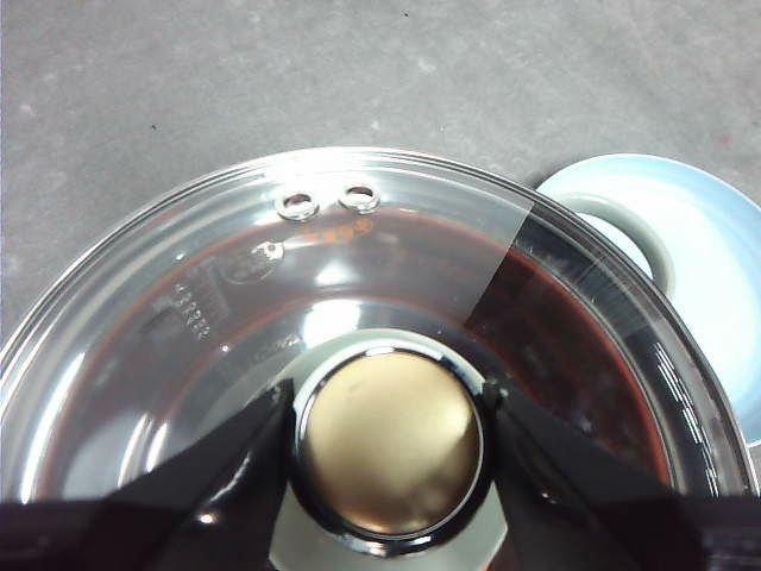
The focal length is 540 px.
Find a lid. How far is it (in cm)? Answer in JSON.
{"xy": [300, 261], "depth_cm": 21.9}
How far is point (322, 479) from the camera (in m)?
0.111
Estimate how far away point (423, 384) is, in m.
0.119
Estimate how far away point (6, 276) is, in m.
0.332
